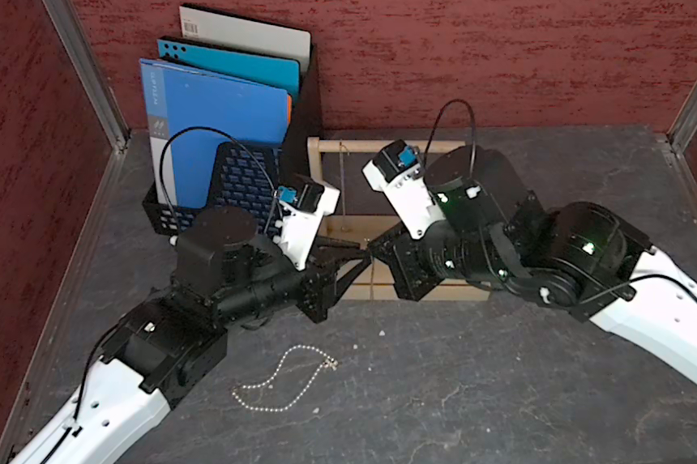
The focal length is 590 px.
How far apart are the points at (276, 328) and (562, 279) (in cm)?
62.0
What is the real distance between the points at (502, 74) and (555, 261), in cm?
79.3
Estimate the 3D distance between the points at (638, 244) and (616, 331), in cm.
7.0
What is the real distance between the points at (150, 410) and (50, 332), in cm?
63.8
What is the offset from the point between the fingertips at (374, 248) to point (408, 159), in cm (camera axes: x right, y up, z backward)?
3.3, 9.4, 11.0
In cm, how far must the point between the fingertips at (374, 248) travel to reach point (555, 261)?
26.5
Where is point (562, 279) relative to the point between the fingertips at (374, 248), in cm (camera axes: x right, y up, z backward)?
14.0, -0.1, 22.7
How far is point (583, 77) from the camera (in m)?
1.156
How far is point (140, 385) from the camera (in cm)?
47.9
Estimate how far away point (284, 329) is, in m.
0.945
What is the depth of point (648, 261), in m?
0.447
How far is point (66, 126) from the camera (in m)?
1.068
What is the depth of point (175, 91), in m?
0.920
